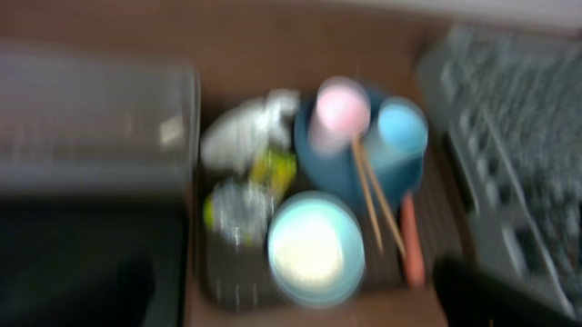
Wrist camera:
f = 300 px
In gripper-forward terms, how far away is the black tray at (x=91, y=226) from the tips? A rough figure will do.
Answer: The black tray at (x=91, y=226) is 8 in ahead.
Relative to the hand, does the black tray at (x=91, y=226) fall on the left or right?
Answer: The answer is left.
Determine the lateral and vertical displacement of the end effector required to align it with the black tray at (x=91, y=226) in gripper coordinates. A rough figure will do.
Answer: Go 9 in to the left and 6 in down.
